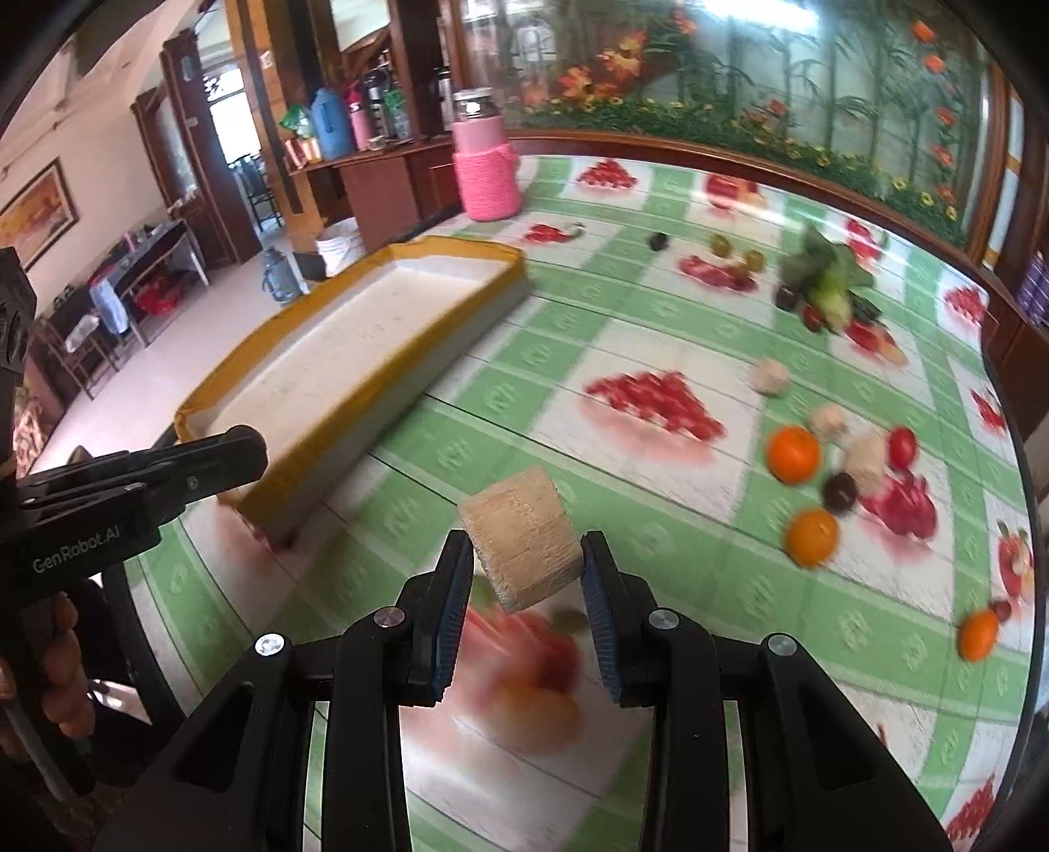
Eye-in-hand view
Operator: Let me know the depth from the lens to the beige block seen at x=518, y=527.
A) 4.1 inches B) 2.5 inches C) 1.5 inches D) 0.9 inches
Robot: A
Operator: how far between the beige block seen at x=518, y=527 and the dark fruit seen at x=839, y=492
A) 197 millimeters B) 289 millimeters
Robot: A
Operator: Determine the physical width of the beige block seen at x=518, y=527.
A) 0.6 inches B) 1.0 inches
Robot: B
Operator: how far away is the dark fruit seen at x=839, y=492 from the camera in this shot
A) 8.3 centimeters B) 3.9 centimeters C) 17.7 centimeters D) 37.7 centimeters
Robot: C
